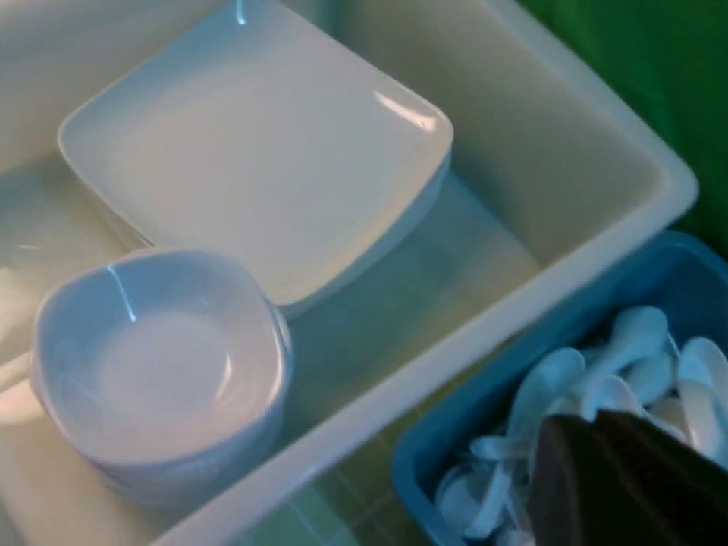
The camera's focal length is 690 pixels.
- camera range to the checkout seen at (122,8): no checkout in view
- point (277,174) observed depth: 0.535 meters
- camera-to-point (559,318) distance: 0.433 meters
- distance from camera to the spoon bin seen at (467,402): 0.397 meters
